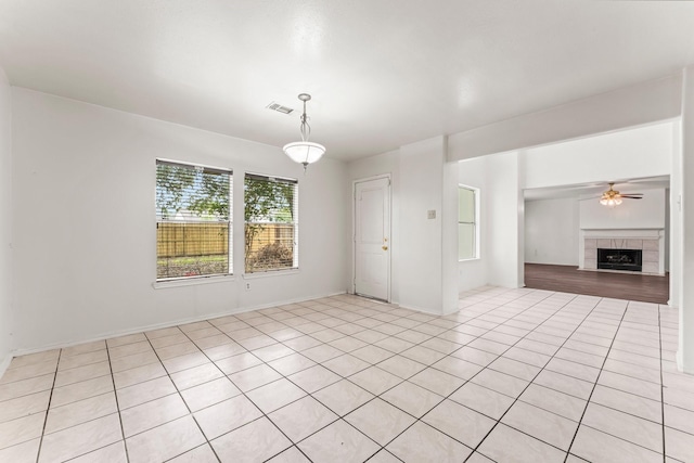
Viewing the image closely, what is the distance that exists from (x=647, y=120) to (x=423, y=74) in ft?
7.66

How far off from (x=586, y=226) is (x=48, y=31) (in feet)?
42.2

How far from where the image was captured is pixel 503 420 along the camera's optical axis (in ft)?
6.61

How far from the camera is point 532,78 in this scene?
2.82 m

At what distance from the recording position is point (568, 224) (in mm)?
10859

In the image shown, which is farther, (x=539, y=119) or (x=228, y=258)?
(x=228, y=258)

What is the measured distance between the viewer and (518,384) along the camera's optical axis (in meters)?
2.48

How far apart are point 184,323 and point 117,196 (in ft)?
6.10

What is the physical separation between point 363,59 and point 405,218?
2.95 metres

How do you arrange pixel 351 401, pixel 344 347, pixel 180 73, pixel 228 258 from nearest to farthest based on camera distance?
pixel 351 401 → pixel 180 73 → pixel 344 347 → pixel 228 258

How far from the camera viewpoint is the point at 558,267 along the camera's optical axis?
1052 cm

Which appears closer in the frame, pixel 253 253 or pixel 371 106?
pixel 371 106

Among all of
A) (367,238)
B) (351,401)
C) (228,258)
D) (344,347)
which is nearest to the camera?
(351,401)

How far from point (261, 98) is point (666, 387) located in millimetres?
4561

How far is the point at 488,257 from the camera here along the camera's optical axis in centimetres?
710

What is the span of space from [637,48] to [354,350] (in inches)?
144

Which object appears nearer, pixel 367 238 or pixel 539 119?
pixel 539 119

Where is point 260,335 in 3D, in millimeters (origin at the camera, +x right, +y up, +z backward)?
(-1071, -1294, -3656)

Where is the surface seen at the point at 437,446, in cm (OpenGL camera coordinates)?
(55, -130, -178)

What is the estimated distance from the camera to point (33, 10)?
1.98 metres

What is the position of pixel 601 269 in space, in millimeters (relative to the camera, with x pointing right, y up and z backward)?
(8366, -1249, -9680)

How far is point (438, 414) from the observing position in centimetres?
208

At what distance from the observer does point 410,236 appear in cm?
496
